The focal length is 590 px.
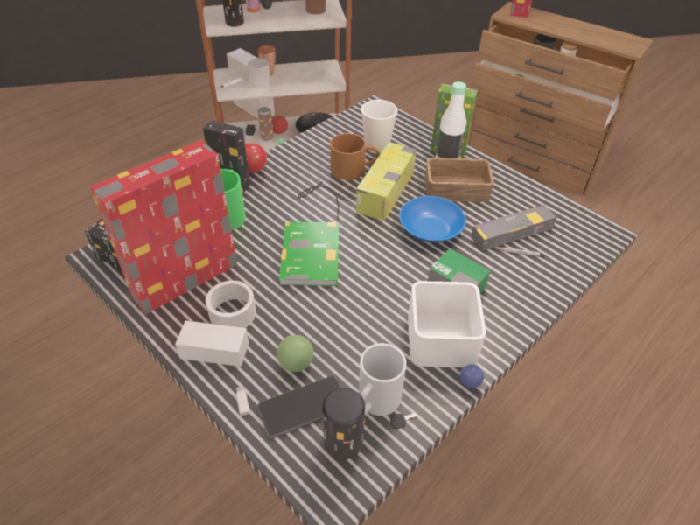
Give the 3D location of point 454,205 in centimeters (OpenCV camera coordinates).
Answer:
(24.3, -13.3, 137.0)

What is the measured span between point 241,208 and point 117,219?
37.2 centimetres

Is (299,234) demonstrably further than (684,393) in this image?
No

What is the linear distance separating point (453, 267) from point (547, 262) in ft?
0.773

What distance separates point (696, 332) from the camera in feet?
7.010

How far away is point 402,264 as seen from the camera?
128.3 centimetres

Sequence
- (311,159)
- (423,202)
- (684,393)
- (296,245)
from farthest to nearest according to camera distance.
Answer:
(684,393) > (311,159) > (423,202) > (296,245)

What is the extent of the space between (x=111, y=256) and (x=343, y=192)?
55.3 centimetres

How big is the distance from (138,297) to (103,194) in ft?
0.802

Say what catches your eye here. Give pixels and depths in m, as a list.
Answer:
- key (400,420): 1.021 m
- box (458,270): 1.202 m
- bowl (432,219): 1.381 m

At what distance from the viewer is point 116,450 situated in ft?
5.876

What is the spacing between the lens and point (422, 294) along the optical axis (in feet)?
3.775

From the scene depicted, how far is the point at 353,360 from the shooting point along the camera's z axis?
111.0cm

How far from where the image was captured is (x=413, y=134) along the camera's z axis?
1.627 m

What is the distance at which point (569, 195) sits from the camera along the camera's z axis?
2.662 meters

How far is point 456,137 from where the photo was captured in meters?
1.432

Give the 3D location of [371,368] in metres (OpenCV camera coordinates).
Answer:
(0.038, 0.189, 1.048)

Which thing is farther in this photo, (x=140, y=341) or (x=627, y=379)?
(x=627, y=379)
